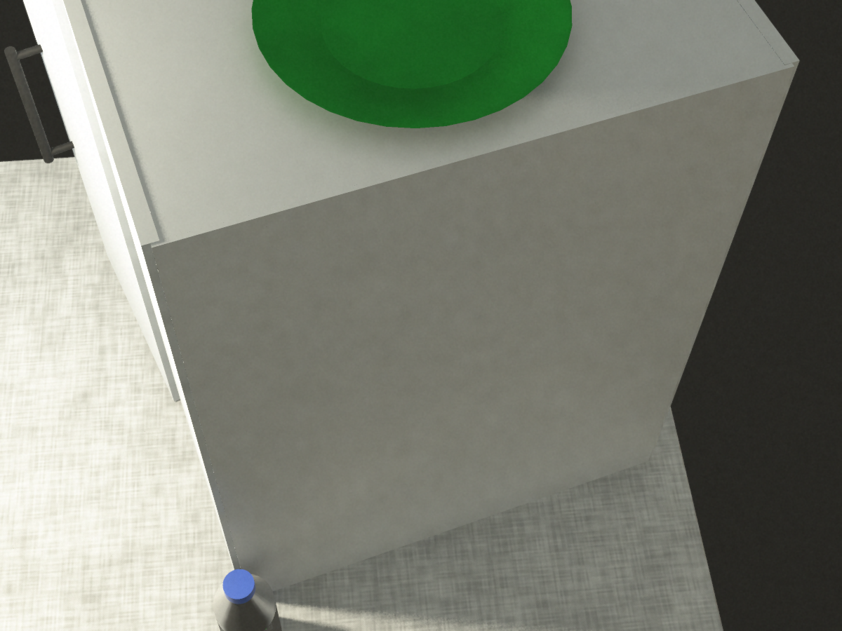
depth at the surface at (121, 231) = 121 cm
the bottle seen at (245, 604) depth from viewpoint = 120 cm
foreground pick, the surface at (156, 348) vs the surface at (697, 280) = the surface at (697, 280)
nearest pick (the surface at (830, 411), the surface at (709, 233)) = the surface at (709, 233)
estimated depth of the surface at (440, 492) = 130 cm
